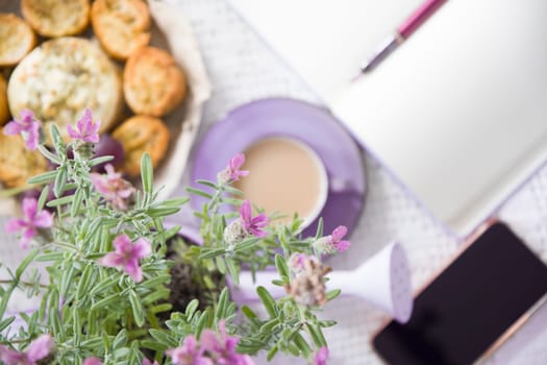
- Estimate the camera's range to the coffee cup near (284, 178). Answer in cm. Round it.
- Close to 73 cm.
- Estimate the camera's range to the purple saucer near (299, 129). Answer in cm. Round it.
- Close to 73 cm.
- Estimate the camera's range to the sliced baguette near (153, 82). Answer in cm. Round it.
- Close to 70 cm.
